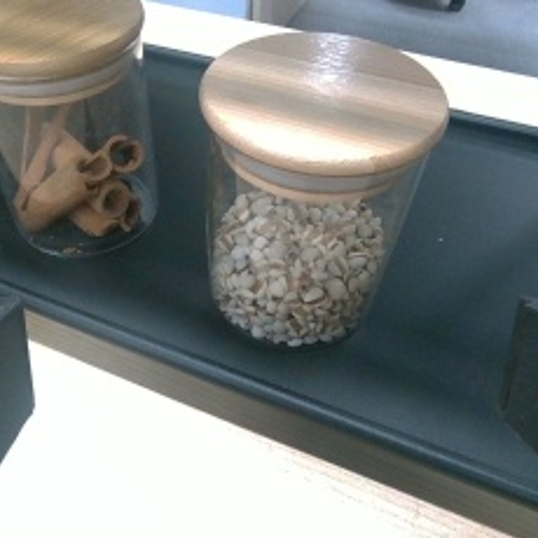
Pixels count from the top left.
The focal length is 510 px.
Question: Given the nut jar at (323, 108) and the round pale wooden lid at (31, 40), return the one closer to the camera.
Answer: The nut jar is closer to the camera.

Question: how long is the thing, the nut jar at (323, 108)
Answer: 3.8 inches end to end.

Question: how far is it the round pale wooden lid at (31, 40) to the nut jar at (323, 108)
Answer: I get 3.5 inches.

